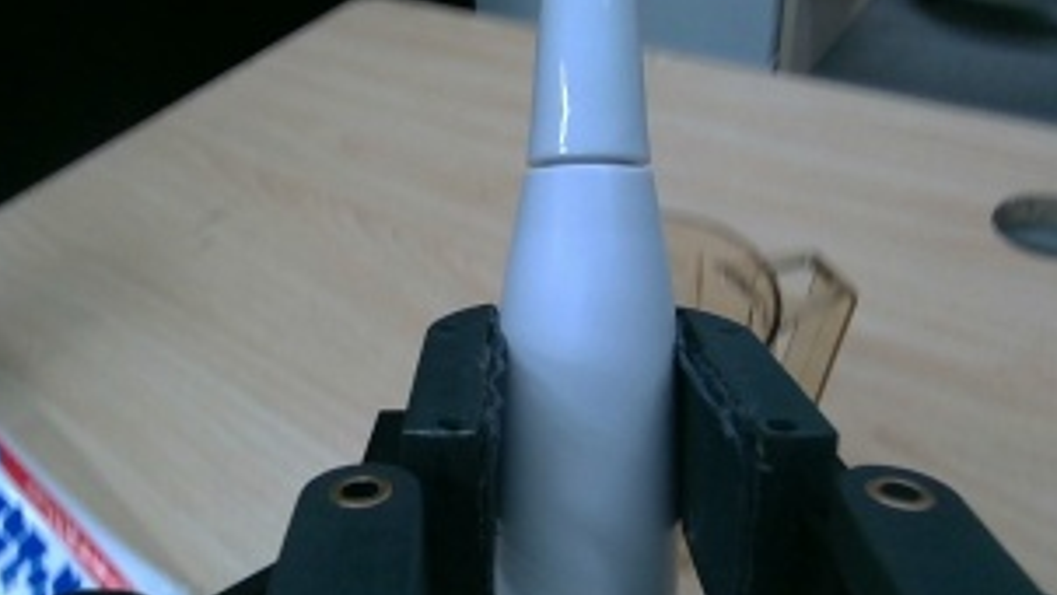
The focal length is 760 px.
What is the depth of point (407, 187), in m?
0.451
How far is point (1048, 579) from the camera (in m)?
0.242
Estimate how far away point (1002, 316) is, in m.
0.319
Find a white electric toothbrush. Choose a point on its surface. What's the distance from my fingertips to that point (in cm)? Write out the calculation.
Where the fingertips would meet: pixel (576, 365), depth: about 11.2 cm
White electric toothbrush: pixel (586, 575), depth: about 8.8 cm
Forward = object depth - fingertip depth = 8.8 - 11.2 = -2.4 cm
Right of the fingertips: about -0.1 cm
Down from the fingertips: about 2.3 cm
Total distance = sqrt(forward^2 + right^2 + down^2) = sqrt((-2.4)^2 + (-0.1)^2 + 2.3^2) = 3.3 cm
